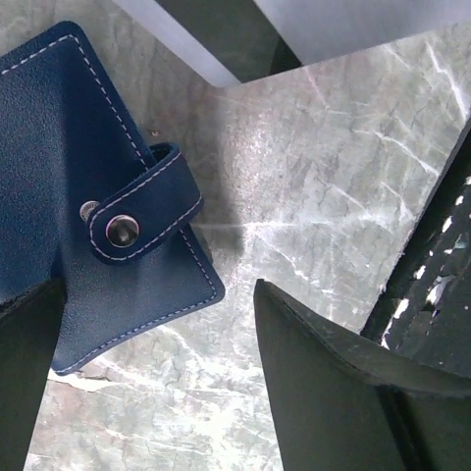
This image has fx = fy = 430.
Input: Which half, top or bottom, does the navy-blue card holder at x=24, y=177 occupy after the frame is given a three-quarter turn anticlockwise?
Output: top
Input: To shove the navy-blue card holder at x=24, y=177 toward the middle of the image, which side of it do you press on, right or left?
Output: left
